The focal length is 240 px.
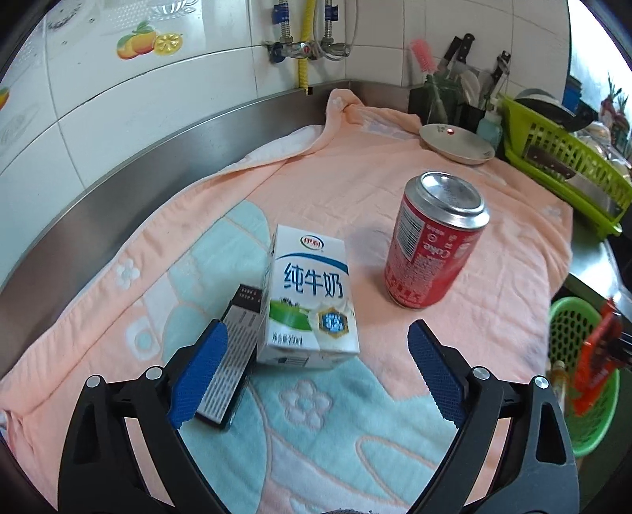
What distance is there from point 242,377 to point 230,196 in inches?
9.89

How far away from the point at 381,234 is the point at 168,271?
25.8 cm

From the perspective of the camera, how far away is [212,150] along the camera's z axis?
319 mm

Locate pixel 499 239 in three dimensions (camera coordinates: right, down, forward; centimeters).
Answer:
(24.8, -2.2, 26.4)

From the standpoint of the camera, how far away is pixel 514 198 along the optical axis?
0.318m

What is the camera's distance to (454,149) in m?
0.435

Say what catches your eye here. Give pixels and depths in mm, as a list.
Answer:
- red soda can (433, 241): 144 mm

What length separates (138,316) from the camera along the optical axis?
0.685 ft

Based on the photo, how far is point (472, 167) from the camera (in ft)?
1.359

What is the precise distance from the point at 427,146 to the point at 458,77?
0.304m

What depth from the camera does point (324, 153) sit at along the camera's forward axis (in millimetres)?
423

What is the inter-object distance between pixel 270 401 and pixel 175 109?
1.226ft

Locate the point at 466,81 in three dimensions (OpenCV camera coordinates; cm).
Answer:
(40.2, -47.1, 43.7)

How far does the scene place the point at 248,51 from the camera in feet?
0.961

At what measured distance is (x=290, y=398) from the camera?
16.4 cm

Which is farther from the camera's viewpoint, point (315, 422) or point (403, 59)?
point (403, 59)

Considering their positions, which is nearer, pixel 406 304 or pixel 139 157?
pixel 406 304

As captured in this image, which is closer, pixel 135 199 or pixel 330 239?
pixel 330 239
